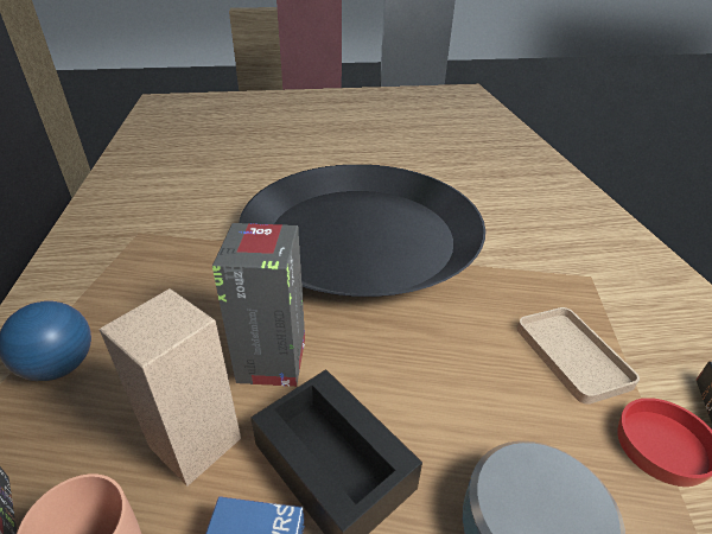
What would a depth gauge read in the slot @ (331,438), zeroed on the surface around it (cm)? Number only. 2
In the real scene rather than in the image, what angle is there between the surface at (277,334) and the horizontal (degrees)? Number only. 90
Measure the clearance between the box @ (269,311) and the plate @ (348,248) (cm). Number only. 3
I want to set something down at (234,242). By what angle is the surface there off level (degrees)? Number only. 0
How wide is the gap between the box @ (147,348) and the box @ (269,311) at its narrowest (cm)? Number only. 3
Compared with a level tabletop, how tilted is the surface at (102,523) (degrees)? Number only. 84
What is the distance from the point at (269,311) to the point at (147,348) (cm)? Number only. 9
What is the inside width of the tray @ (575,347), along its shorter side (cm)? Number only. 5
